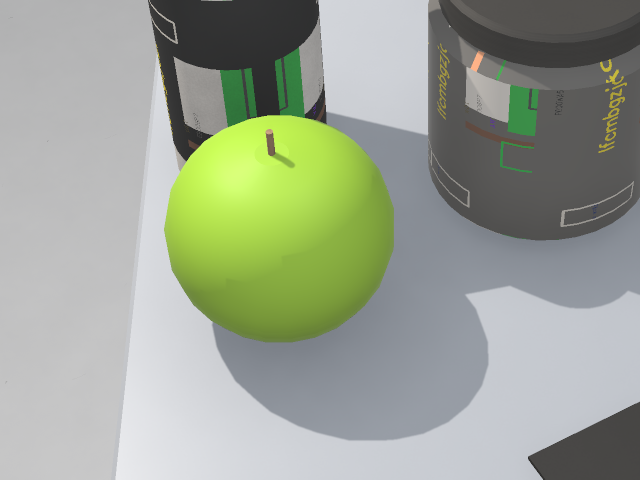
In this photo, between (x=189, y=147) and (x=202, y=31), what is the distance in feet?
0.22

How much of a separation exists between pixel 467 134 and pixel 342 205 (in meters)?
0.07

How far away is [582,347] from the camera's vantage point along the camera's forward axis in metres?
0.53

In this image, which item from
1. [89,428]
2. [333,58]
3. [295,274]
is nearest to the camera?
[295,274]

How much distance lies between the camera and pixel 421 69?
629 millimetres

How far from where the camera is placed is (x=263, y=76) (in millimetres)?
531

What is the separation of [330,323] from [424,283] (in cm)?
5.8

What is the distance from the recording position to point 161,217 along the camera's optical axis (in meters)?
0.58

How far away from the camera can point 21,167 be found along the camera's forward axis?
1712 mm

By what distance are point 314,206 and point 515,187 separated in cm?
9.0

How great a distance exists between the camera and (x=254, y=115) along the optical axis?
54.4 centimetres

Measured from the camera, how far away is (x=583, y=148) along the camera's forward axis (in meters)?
0.52

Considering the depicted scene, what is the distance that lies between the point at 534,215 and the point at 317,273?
3.98 inches

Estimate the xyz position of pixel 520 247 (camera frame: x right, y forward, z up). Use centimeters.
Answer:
(7.7, 55.8, -0.3)

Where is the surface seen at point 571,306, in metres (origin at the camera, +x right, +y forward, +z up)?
(0.093, 0.538, -0.025)

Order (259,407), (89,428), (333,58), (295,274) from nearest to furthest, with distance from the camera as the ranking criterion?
1. (295,274)
2. (259,407)
3. (333,58)
4. (89,428)

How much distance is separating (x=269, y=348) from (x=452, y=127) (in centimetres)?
10.5

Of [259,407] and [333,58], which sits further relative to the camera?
[333,58]

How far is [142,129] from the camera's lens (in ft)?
5.72

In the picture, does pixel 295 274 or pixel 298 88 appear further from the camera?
pixel 298 88

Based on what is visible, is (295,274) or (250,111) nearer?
(295,274)

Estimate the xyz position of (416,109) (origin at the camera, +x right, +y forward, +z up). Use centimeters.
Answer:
(4.1, 61.2, 5.5)

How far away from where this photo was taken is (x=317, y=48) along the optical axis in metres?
0.55
